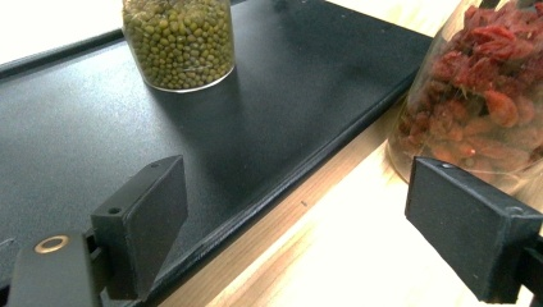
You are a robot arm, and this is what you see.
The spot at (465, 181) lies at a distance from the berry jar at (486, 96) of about 0.051 m.
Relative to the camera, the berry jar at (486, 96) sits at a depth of 0.103 m.
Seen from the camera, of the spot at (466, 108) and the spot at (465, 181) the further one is the spot at (466, 108).
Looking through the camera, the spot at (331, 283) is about 0.115 m away.
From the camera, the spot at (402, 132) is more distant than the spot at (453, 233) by 0.069 m.
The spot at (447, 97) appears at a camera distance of 0.115 m.
